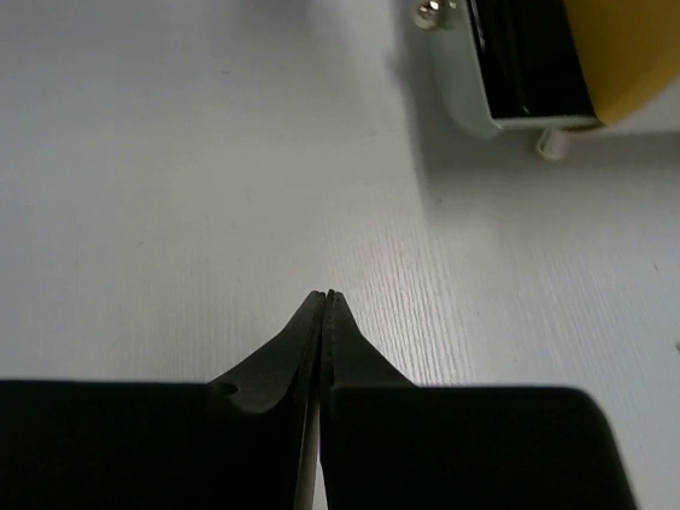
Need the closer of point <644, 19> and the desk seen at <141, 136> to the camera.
point <644, 19>
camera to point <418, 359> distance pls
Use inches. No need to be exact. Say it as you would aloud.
twelve inches
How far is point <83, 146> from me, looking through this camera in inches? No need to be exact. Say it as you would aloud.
thirteen inches
